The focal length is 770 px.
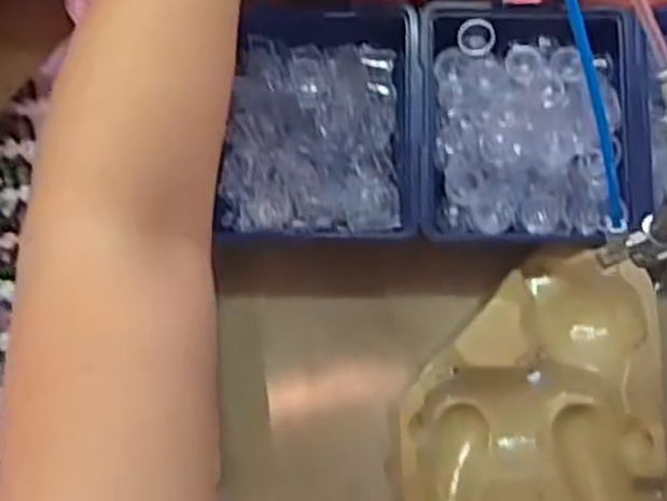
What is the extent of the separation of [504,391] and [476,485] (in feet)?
0.222

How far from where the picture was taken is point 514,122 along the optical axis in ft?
1.627

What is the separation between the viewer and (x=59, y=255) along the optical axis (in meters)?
0.278

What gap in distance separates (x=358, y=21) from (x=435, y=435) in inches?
11.56

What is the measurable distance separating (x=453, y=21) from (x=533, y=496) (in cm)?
30.9

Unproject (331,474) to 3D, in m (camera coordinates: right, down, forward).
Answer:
(-0.001, 0.138, 0.488)

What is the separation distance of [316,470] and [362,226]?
15.6 centimetres

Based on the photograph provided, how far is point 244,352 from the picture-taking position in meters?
0.539

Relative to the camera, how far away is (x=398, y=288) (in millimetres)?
548

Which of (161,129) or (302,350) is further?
(302,350)

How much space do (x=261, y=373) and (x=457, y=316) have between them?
139 millimetres

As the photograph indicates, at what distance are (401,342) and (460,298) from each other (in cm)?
5.1

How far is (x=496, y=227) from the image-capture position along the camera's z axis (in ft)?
1.657

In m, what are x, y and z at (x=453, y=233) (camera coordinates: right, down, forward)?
(0.079, -0.011, 0.505)

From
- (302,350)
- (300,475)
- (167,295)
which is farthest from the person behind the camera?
(302,350)

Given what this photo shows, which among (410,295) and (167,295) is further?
(410,295)

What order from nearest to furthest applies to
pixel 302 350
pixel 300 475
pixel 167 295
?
pixel 167 295 < pixel 300 475 < pixel 302 350

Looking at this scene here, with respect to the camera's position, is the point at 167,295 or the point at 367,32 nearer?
the point at 167,295

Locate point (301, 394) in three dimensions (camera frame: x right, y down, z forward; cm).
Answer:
(-2.1, 9.6, 52.9)

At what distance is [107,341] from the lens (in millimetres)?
271

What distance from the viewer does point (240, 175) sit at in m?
0.515

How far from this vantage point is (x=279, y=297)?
21.60 inches

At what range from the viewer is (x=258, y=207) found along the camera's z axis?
512 millimetres
